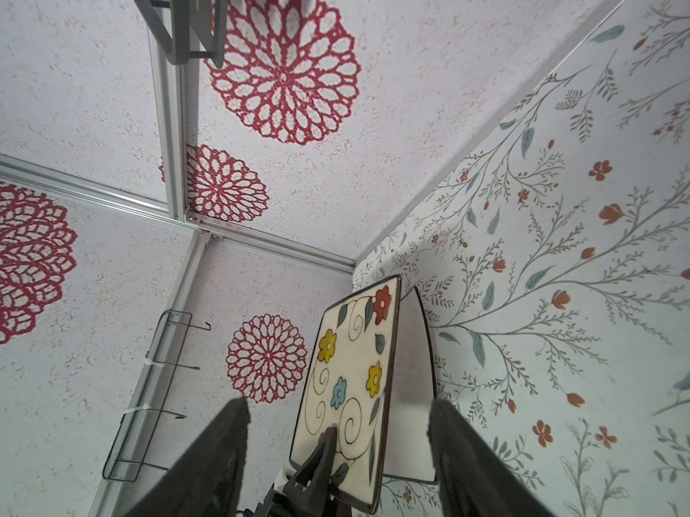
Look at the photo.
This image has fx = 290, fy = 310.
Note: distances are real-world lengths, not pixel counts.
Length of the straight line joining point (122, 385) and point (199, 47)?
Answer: About 516 millimeters.
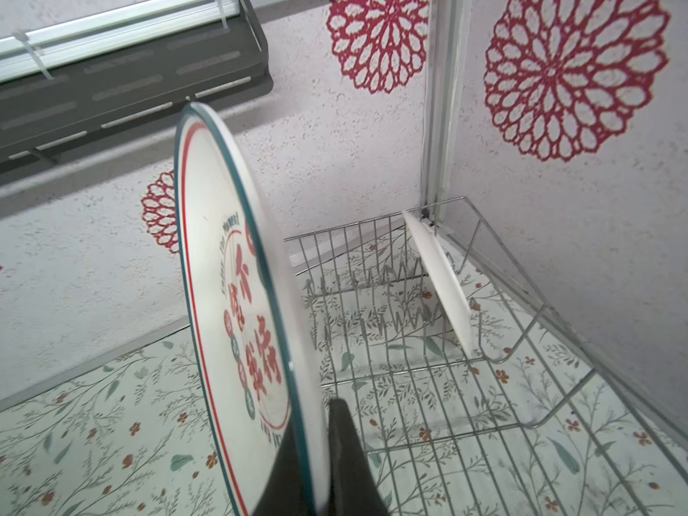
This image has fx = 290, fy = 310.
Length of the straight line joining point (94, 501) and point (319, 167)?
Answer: About 556 millimeters.
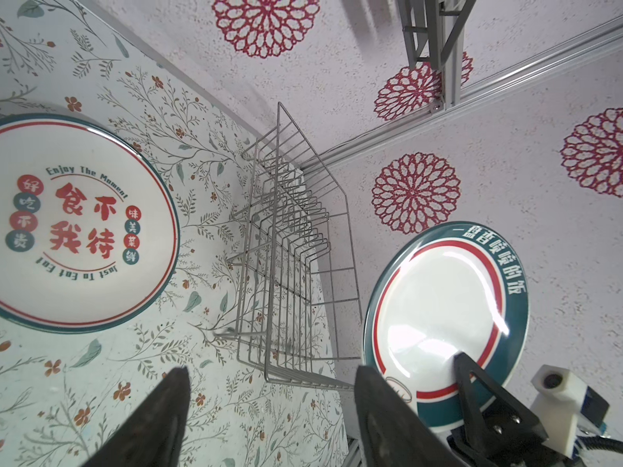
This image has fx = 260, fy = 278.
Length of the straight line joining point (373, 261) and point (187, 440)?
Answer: About 592 millimeters.
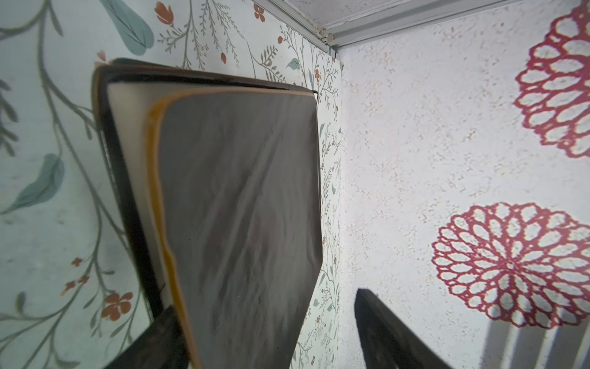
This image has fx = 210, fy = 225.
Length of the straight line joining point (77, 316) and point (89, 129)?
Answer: About 91 millimeters.
